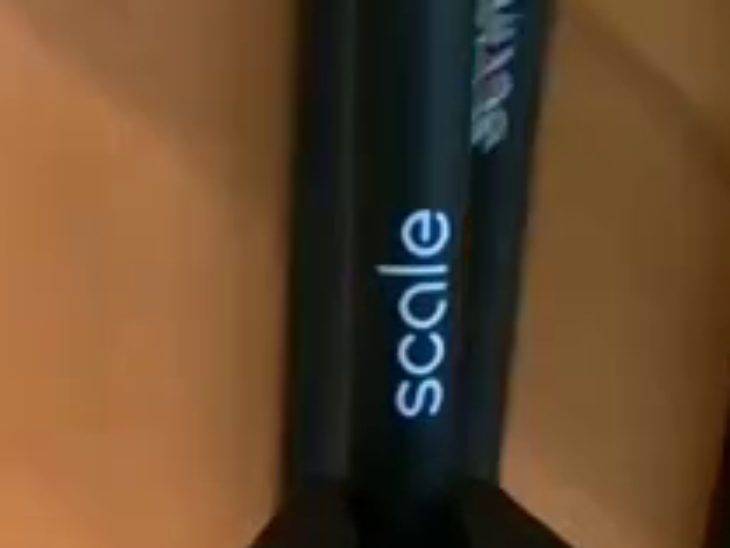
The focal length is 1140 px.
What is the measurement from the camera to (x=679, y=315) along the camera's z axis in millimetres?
140

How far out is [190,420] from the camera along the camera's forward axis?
15.1 centimetres

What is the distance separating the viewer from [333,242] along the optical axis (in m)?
0.135

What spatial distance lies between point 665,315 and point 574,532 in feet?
0.106

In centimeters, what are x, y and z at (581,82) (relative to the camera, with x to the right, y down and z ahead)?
(2.4, -2.2, 13.2)

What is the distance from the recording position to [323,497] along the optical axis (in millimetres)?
99

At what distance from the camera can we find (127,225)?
0.143 meters

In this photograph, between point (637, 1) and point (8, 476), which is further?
point (8, 476)

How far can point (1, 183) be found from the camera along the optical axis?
0.466 ft

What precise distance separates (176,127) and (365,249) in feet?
0.176

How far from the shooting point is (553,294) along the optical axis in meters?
0.140

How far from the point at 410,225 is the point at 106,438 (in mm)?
78

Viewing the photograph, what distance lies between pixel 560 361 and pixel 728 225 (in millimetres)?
26

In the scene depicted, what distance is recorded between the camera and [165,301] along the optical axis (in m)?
0.145

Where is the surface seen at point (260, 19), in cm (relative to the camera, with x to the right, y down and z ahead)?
(-1.2, -3.0, 13.3)

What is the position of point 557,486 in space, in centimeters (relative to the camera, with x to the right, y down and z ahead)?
(2.5, 2.8, 14.9)

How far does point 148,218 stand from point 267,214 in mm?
15

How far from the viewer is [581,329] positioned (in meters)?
0.141

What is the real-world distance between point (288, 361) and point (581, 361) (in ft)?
0.122
